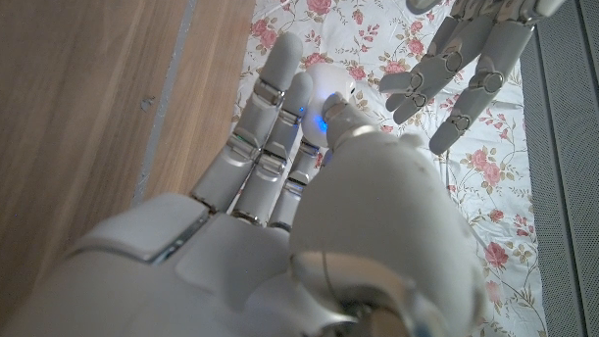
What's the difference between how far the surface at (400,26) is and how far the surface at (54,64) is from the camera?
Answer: 52.0 cm.
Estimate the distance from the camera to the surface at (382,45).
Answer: 67.9 cm.
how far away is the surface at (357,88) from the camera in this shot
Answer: 64.6 cm.
